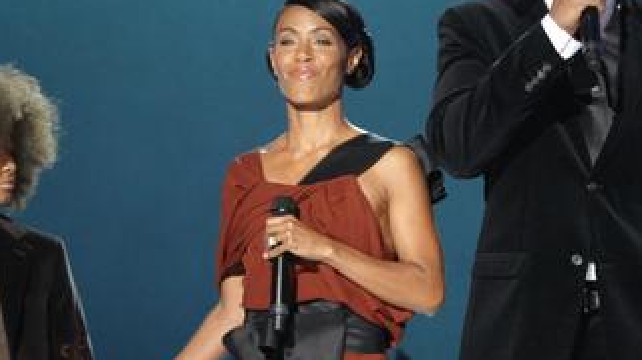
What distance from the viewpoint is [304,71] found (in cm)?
667

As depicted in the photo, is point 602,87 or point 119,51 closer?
point 602,87

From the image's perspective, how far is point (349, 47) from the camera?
6785 mm

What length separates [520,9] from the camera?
228 inches

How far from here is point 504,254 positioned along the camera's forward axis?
220 inches

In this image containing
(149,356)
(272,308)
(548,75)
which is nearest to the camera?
(548,75)

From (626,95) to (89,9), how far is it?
32.5 feet

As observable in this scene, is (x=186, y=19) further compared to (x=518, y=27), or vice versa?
(x=186, y=19)

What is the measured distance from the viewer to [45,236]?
7328mm

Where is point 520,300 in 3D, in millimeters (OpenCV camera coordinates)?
(291, 176, 5469)

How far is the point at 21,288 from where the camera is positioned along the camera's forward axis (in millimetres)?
7129

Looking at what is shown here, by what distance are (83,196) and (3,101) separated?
744cm

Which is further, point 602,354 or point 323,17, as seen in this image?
point 323,17

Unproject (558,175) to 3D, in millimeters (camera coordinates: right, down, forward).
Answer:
(351, -6, 5538)

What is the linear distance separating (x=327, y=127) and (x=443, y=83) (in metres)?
1.13

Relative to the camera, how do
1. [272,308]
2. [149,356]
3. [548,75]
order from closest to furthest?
[548,75]
[272,308]
[149,356]

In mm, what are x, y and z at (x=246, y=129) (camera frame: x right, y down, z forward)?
(-305, -206, 15373)

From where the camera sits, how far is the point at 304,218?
654 cm

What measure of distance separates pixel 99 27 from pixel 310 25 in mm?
8724

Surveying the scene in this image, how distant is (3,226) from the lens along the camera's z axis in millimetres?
7335

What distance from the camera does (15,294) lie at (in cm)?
711

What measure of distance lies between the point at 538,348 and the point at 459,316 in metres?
9.98

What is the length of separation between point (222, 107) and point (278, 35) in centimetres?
861
